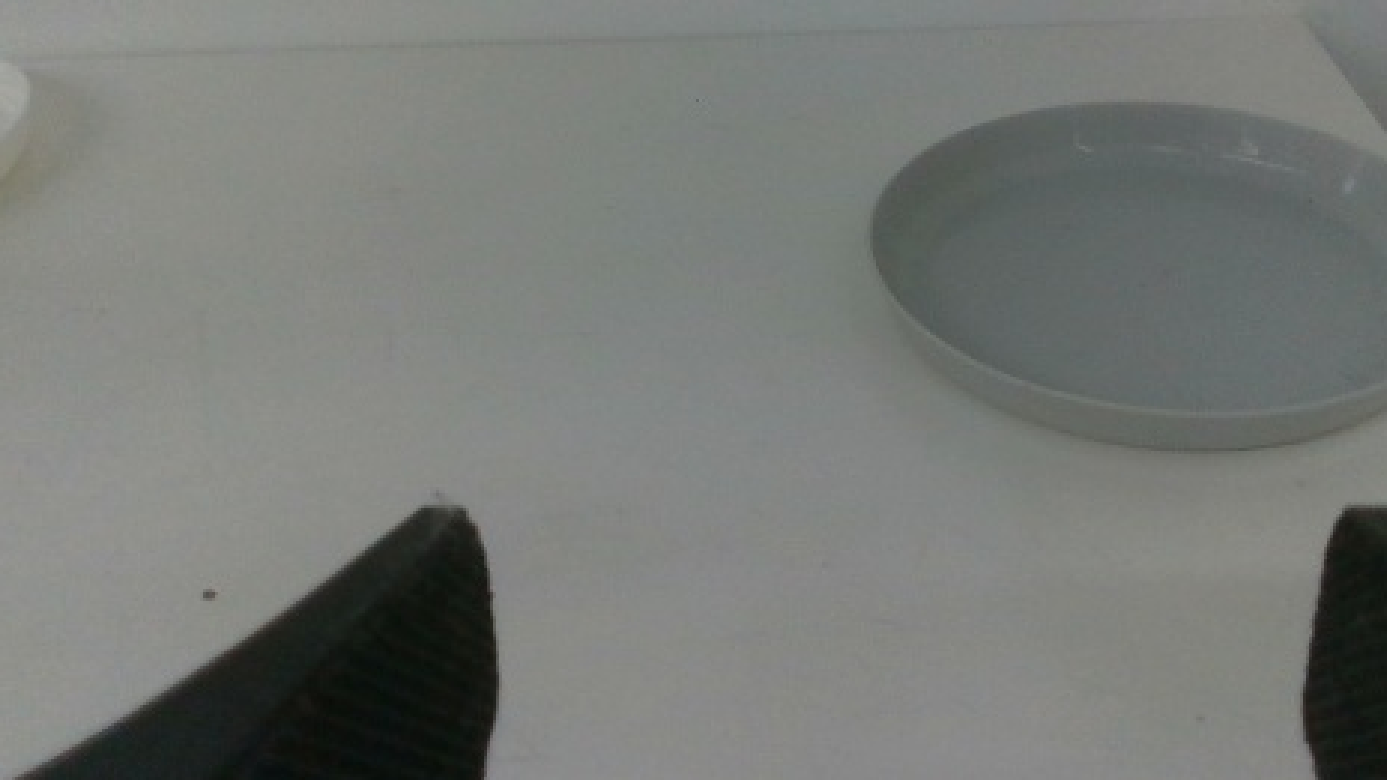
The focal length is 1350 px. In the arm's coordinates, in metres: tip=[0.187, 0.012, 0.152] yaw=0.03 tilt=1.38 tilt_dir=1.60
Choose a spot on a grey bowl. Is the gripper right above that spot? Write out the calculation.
Grey bowl: pixel (1164, 267)
Spot straight below the gripper: below the picture
Offset right in the picture ≈ 0.100 m
Offset up in the picture ≈ 0.289 m
Picture right, in the arm's axes = (cos(yaw), sin(yaw)) = (cos(0.03), sin(0.03)) = (1.000, 0.030)
Picture up, in the arm's axes = (-sin(yaw), cos(yaw)) = (-0.030, 1.000)
Move = offset right * picture right + offset up * picture up = 0.100 * (1.000, 0.030) + 0.289 * (-0.030, 1.000) = (0.091, 0.292) m
New position = tip + move = (0.187, 0.012) + (0.091, 0.292) = (0.278, 0.304) m
Distance to move = sqrt(0.091^2 + 0.292^2) = 0.306 m
Lined up (within 0.02 m)? 0.306 >= 0.02, so no
